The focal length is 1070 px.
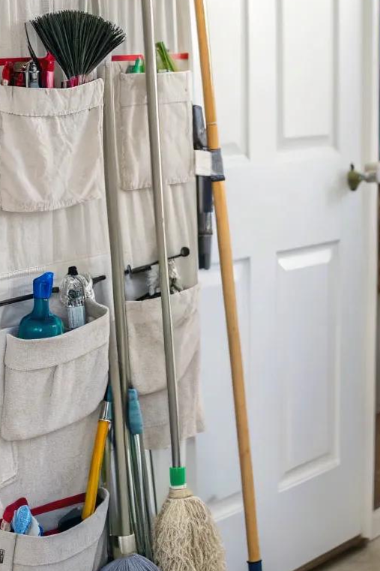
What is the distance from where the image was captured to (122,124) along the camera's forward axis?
6.43 feet

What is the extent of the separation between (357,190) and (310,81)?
34cm

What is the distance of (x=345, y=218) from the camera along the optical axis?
2624mm

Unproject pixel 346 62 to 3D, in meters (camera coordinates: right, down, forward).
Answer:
(0.38, -0.54, 2.56)

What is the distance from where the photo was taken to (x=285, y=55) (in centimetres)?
238

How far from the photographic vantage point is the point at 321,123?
2517mm

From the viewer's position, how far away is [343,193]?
8.55 feet

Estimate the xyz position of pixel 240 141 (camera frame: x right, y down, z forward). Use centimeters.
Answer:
(11, -31, 230)

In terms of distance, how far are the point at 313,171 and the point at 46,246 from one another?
2.79 feet

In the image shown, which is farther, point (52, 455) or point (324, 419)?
point (324, 419)

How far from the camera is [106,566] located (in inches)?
77.3

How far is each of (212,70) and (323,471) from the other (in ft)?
3.42

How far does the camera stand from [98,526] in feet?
6.37

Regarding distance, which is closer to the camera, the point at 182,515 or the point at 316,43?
the point at 182,515

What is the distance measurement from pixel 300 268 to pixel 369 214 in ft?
0.99

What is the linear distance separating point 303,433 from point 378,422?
4.07 ft

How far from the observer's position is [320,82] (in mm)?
2491

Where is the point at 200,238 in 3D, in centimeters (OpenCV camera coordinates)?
(2, -9, 218)

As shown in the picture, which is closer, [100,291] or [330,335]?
[100,291]

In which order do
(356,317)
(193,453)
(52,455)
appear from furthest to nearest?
(356,317)
(193,453)
(52,455)

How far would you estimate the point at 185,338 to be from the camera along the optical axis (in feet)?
6.93

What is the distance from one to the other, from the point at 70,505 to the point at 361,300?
1043 millimetres

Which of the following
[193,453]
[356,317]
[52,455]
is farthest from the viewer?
[356,317]
